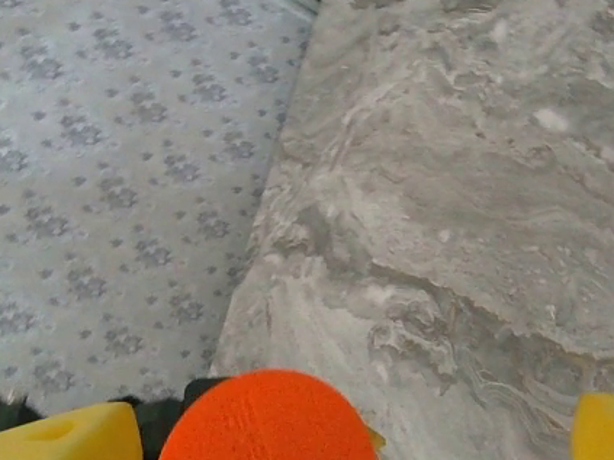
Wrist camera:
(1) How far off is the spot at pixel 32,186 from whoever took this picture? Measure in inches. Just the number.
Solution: 26.7
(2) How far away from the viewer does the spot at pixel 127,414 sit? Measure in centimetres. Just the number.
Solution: 9.4
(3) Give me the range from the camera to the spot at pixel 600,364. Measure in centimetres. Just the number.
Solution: 29.2
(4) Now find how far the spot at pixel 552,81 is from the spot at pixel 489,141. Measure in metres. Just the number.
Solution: 0.061
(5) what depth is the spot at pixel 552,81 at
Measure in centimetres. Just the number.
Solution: 37.7
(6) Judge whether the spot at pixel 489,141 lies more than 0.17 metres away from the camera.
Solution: Yes.
